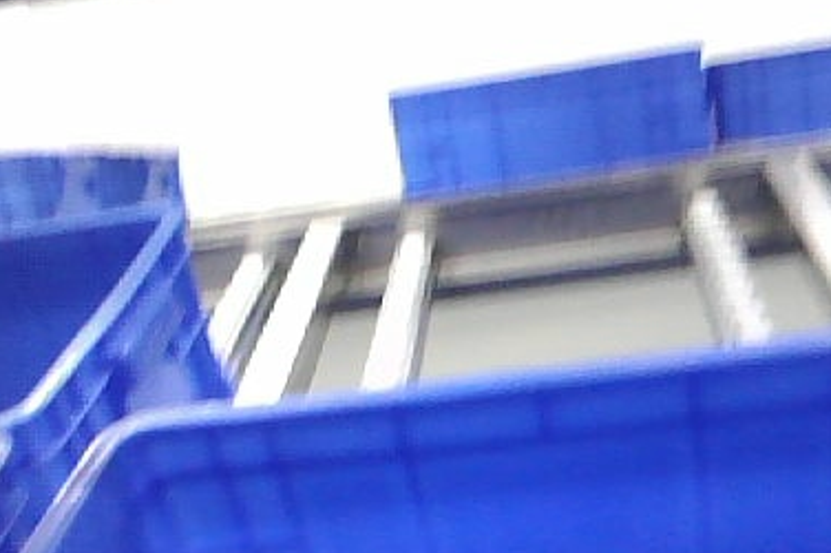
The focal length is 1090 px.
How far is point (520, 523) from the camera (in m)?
0.546
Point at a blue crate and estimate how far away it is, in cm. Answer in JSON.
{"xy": [635, 111], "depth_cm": 149.1}
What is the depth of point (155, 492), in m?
0.541
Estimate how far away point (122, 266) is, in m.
0.844
